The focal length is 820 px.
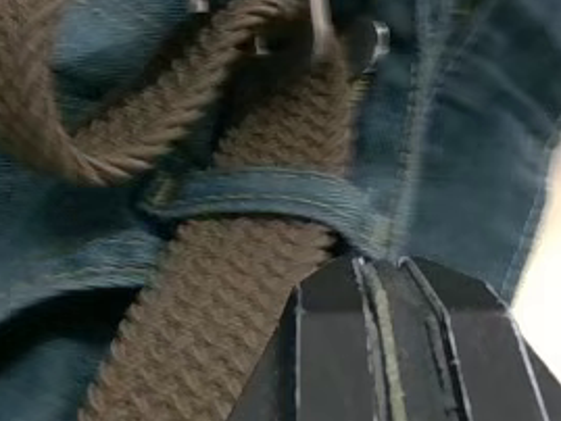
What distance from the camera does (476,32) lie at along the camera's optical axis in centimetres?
19.9

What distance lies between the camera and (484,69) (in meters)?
0.20

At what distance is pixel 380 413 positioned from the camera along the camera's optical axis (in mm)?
63

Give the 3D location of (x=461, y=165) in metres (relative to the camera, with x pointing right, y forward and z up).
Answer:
(0.042, 0.188, 0.010)

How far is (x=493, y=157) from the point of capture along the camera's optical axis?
19.6 cm

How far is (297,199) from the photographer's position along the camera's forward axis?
0.408 feet

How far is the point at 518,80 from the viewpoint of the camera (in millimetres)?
209

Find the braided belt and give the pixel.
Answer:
[209,359]

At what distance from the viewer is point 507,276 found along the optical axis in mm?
183

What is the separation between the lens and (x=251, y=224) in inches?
4.82
